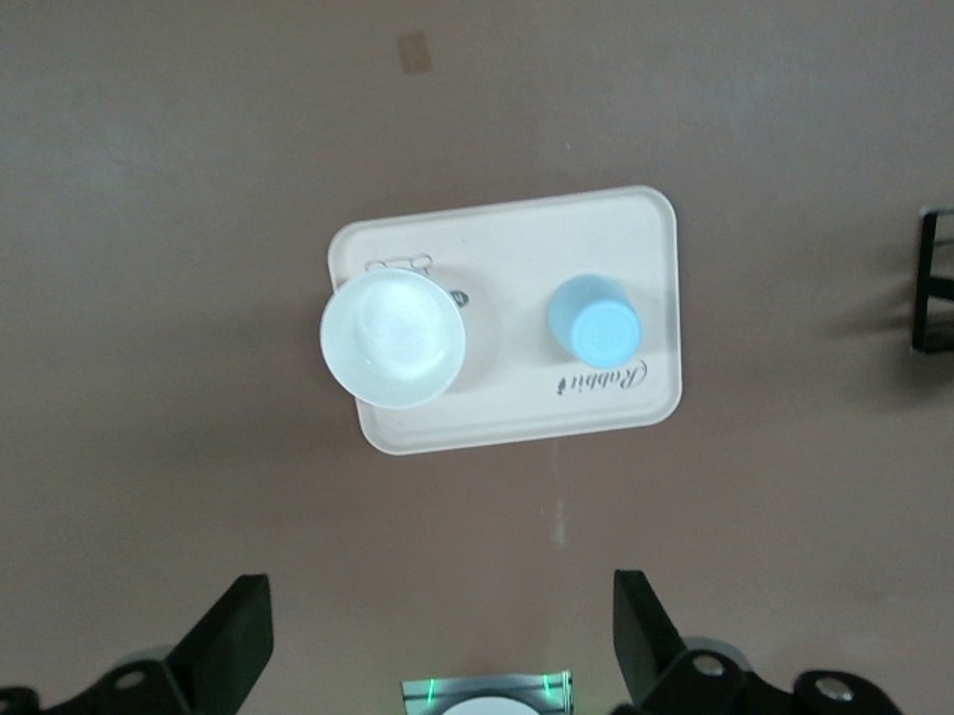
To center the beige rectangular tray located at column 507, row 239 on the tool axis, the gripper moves 0.03m to the right and 0.14m up.
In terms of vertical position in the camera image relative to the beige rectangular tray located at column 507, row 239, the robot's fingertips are further down.
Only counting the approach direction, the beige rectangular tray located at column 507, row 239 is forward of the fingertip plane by 0.36m.
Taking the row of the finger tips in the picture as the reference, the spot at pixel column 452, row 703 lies below it.
